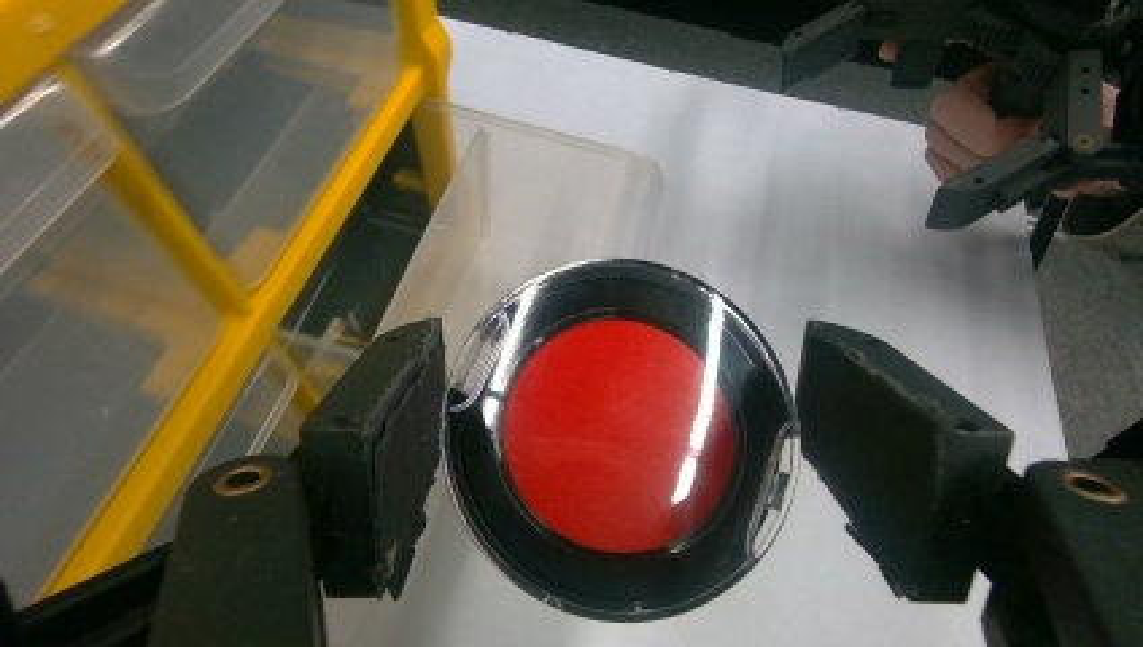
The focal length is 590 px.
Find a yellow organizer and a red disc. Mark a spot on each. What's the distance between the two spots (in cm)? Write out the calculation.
Yellow organizer: at (149, 79), depth ≈ 12.2 cm
Red disc: at (621, 438), depth ≈ 8.4 cm
Gap across the image ≈ 11.8 cm
Depth gap = 12.2 - 8.4 = 3.8 cm
Straight-line distance = √(gap across the image² + depth gap²) = √(11.8² + 3.8²) = 12.4 cm
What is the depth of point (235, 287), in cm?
16.2
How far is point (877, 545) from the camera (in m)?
0.076
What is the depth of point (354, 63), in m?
0.194
